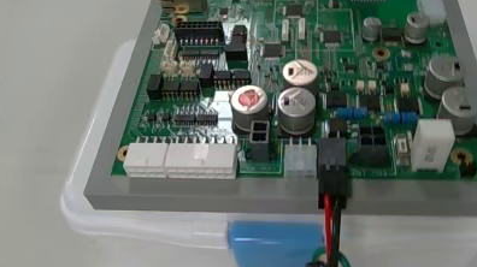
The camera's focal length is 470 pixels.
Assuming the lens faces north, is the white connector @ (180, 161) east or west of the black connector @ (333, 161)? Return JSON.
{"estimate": "west"}
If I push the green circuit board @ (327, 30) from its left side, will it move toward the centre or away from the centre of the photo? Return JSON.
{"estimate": "away from the centre"}
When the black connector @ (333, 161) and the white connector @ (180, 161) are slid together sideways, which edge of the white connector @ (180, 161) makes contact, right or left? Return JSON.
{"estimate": "right"}
